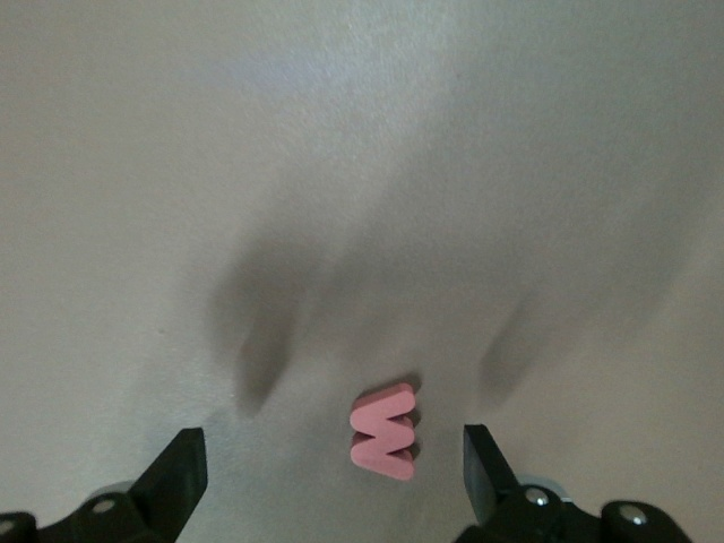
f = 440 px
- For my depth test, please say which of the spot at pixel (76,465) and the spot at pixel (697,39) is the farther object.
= spot at pixel (76,465)
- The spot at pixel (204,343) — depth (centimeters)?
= 16.5
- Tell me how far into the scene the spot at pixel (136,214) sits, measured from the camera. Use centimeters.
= 15.7
